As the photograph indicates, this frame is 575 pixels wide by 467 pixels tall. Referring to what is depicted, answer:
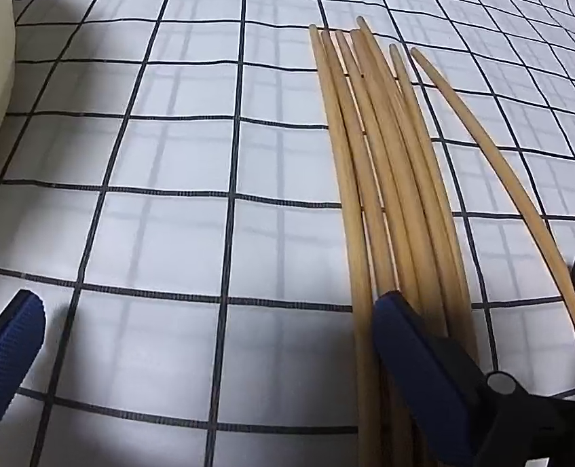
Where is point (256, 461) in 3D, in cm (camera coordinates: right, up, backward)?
(-0.6, -6.3, -10.3)

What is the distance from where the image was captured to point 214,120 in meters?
0.164

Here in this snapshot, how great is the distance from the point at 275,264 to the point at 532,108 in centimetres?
18.2

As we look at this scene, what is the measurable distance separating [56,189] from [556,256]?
207 mm

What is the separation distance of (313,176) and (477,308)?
0.079m

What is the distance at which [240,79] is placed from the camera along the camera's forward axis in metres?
0.180

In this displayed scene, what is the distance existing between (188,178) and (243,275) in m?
0.043

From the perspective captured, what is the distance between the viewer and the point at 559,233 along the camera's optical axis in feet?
0.531

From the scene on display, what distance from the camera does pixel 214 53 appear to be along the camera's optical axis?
18.7 cm

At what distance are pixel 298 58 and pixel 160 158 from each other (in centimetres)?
9.1

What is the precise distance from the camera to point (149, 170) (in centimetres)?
14.7

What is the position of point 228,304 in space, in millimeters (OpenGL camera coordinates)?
(-18, -22, -126)

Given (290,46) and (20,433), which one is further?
(290,46)

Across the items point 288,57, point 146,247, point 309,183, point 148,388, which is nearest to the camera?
point 148,388

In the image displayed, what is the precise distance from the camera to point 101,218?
0.134m

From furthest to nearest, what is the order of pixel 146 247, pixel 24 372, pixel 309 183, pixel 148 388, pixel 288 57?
1. pixel 288 57
2. pixel 309 183
3. pixel 146 247
4. pixel 148 388
5. pixel 24 372

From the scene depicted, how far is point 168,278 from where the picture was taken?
12.7 centimetres

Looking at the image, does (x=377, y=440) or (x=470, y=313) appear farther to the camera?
(x=470, y=313)

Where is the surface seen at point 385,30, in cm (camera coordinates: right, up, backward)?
(6.2, 11.6, -22.0)

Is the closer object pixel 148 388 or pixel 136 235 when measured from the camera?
pixel 148 388

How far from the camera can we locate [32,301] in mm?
96

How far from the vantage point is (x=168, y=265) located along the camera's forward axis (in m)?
0.129

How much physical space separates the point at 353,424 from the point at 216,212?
0.274 ft
